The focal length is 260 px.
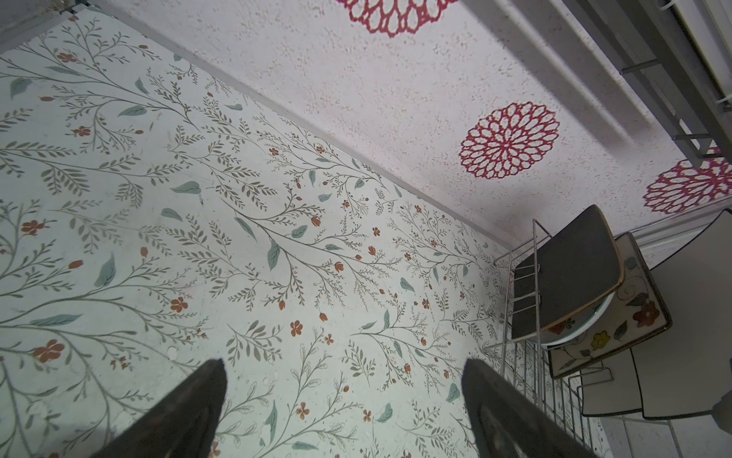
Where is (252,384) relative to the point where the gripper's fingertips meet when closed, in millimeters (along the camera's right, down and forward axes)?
(-93, 100, 170)

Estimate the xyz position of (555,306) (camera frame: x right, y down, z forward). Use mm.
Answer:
(330, 116, 400)

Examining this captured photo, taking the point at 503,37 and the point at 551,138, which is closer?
the point at 503,37

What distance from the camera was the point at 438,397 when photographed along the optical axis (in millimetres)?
370

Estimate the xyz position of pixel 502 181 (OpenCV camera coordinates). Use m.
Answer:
(0.361, -0.099, 0.584)

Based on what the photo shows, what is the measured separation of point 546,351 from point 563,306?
7.79 inches

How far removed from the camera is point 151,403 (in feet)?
0.725

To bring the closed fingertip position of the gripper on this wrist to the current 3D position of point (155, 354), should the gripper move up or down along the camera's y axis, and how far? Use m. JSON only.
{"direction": "down", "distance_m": 0.059}

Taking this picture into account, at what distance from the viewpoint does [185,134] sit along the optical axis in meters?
0.349

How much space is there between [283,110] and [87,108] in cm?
26.4

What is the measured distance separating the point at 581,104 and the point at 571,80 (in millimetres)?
54

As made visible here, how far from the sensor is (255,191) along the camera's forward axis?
0.365 metres

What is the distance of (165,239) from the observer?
0.281 metres

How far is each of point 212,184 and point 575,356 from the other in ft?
2.114

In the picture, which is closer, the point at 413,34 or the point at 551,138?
the point at 413,34

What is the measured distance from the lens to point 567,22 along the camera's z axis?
35.9cm

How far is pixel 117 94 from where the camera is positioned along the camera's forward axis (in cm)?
32.6

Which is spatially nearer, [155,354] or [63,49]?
[155,354]

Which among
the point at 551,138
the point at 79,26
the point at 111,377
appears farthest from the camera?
the point at 551,138

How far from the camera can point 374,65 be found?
0.430 metres

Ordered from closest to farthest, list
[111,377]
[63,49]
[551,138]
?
[111,377]
[63,49]
[551,138]

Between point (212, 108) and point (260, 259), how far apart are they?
0.237 meters

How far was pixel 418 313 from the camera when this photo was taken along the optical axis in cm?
42.0

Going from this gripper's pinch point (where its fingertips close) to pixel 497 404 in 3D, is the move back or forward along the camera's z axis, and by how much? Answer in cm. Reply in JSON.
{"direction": "back", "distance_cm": 2.0}

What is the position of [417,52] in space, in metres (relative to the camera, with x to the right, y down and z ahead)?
(0.116, -0.261, 0.409)

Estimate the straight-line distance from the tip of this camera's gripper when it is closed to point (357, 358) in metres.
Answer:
0.263

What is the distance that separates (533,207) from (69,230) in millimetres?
829
